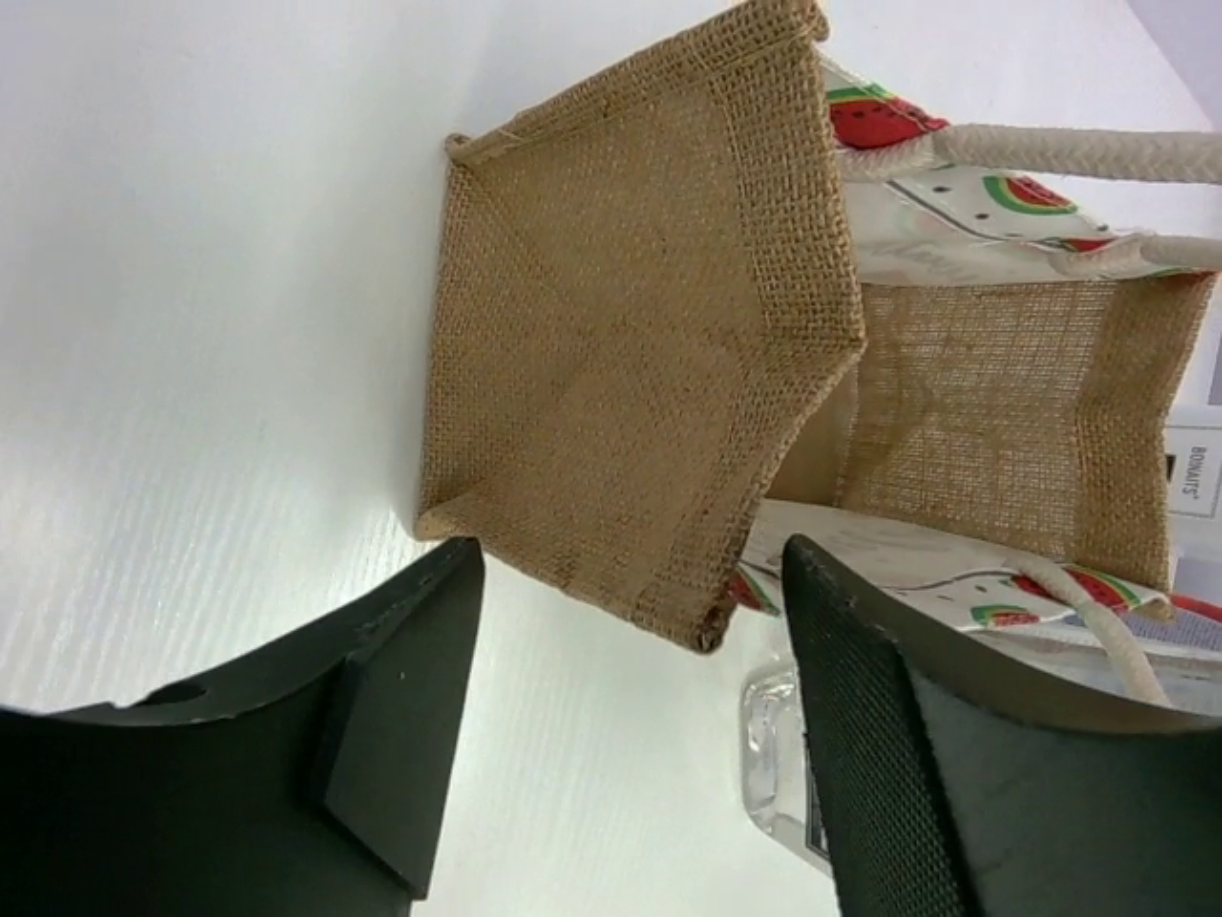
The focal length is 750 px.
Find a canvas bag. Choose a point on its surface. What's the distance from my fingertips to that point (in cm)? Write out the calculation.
Where the fingertips would meet: at (625, 556), depth ≈ 14.9 cm
Canvas bag: at (646, 323), depth ≈ 19.0 cm
Ahead = object depth − fingertip depth = 19.0 − 14.9 = 4.1 cm
Right of the fingertips ≈ 0.6 cm
Down from the fingertips ≈ -5.4 cm
Straight-line distance = √(ahead² + right² + down²) = √(4.1² + 0.6² + (-5.4)²) = 6.8 cm
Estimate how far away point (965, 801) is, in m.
0.068
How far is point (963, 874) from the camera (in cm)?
6.9
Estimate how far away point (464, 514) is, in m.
0.235
